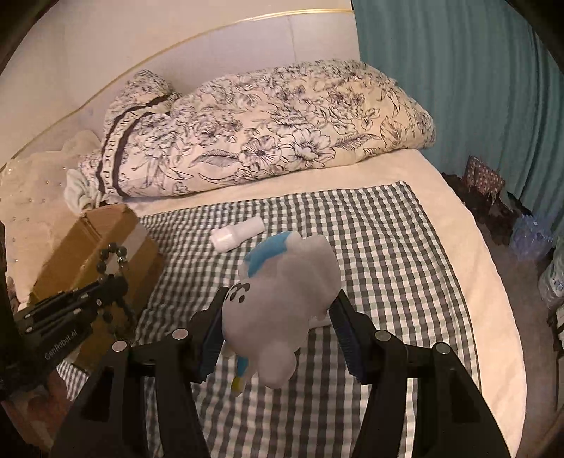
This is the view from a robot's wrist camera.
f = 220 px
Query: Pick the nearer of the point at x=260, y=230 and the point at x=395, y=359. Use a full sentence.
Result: Comparing the point at x=260, y=230 with the point at x=395, y=359, the nearer to the camera is the point at x=395, y=359.
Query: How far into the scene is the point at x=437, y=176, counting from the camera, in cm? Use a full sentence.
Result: The camera is separated from the point at x=437, y=176 by 42.6 centimetres.
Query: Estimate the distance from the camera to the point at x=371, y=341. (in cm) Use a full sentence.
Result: The z-distance from the camera to the point at x=371, y=341 is 7.0 centimetres.
